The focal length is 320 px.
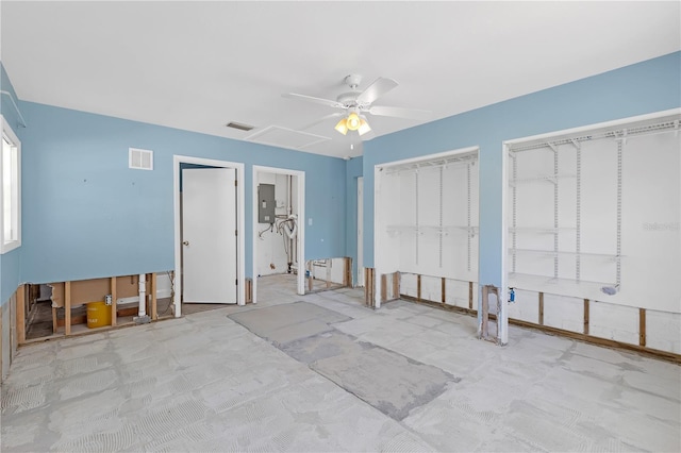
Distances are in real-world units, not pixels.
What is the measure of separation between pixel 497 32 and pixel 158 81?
9.59 feet

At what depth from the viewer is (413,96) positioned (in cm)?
338

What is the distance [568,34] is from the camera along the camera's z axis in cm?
228

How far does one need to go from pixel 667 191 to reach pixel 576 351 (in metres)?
1.82

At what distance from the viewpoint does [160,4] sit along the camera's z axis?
1.94 meters

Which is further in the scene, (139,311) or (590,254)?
(139,311)

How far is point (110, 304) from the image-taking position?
161 inches

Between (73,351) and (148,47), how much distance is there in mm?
3139

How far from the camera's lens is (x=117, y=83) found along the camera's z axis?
120 inches

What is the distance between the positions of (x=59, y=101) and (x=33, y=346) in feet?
8.84

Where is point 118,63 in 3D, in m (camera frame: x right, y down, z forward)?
(-1.85, -1.36, 2.67)

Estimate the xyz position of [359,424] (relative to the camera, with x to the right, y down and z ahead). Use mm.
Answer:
(124, 1327, 2135)

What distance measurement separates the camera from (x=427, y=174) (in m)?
5.26

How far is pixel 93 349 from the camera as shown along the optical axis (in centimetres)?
341

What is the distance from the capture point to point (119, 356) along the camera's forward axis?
10.6 feet

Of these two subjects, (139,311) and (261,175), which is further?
(261,175)

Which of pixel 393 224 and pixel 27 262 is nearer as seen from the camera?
pixel 27 262

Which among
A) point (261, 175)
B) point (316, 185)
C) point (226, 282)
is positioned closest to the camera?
point (226, 282)

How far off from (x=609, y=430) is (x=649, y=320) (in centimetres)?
186

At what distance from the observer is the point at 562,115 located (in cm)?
314

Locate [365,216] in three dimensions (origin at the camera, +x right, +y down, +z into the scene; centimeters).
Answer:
(41, -17, 526)

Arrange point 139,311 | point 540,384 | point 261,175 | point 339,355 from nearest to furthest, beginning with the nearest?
point 540,384 < point 339,355 < point 139,311 < point 261,175

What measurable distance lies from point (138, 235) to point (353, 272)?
387 centimetres
